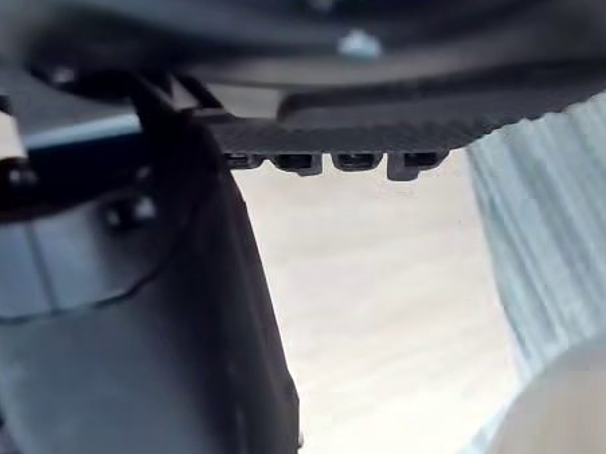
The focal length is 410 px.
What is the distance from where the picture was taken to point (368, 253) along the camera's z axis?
0.47m

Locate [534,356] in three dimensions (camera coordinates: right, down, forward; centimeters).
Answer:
(38.2, 21.5, 66.7)

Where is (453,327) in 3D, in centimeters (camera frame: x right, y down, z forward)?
(20.9, 14.0, 56.2)

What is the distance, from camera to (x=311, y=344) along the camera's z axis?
0.38 meters

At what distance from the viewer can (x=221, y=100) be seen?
0.05m

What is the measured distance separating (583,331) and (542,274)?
0.10 metres

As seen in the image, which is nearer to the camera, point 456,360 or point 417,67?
point 417,67

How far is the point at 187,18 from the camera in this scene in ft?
0.14

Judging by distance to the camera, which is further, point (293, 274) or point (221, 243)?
point (293, 274)

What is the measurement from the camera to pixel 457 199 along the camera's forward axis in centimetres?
66.2

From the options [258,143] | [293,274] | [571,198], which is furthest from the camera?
[571,198]

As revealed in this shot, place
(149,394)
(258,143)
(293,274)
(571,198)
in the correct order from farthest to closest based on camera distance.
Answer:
(571,198) → (293,274) → (258,143) → (149,394)

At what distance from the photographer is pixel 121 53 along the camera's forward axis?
0.144 feet

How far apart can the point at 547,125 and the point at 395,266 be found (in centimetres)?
36.3

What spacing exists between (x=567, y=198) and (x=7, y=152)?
696 millimetres

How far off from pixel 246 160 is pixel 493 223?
70.3 centimetres

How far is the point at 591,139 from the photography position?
1.975 feet

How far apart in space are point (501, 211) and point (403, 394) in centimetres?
39.5

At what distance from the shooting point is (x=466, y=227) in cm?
66.3

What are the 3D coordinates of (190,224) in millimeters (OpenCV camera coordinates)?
(-13, 0, 46)

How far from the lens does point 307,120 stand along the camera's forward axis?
5.8 centimetres

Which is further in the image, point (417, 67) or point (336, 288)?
point (336, 288)
